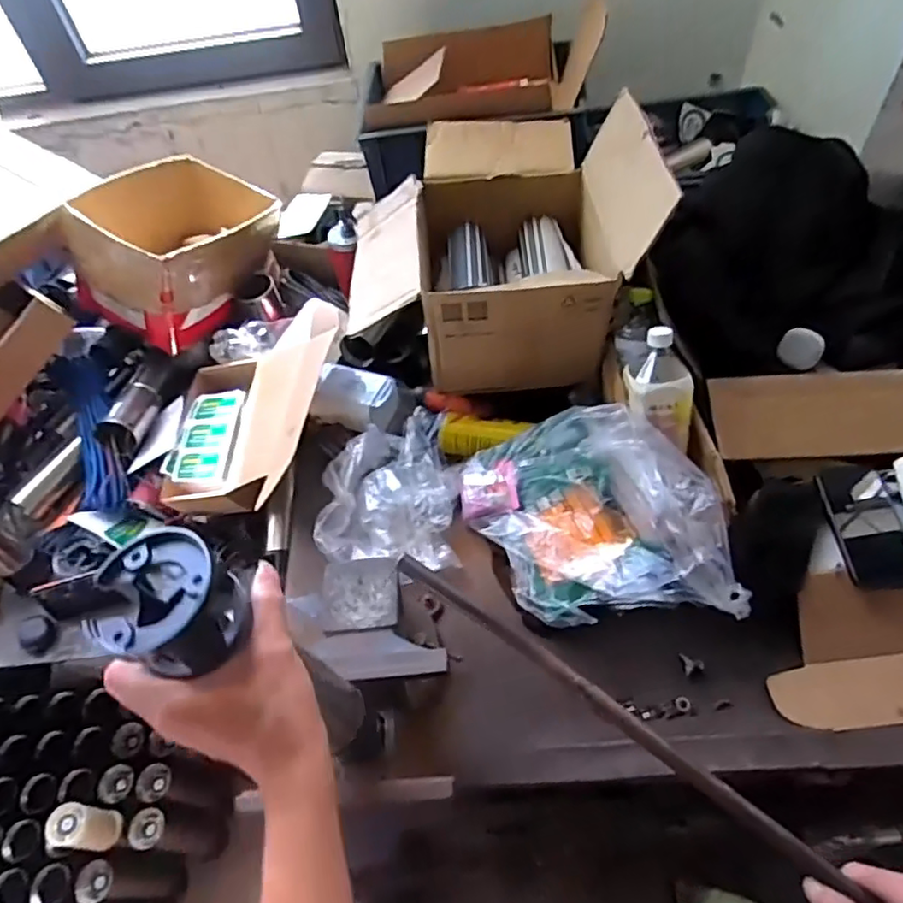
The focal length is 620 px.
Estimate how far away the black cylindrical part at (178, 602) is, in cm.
36.5
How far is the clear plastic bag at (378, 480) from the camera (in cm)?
91.2
